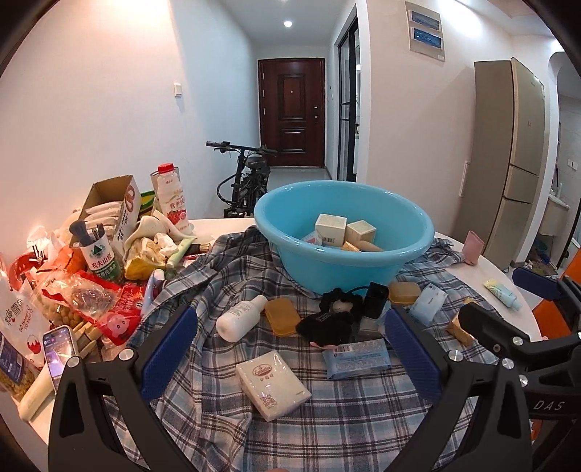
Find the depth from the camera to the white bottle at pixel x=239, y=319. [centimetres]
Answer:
26.9 cm
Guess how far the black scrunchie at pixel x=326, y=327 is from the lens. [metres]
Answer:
0.248 m
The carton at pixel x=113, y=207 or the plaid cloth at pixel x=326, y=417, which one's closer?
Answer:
the plaid cloth
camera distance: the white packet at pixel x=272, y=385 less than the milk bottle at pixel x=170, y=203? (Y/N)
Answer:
Y
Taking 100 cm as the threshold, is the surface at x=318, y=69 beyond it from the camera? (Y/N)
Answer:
Y
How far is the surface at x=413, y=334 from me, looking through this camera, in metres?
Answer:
0.080 m
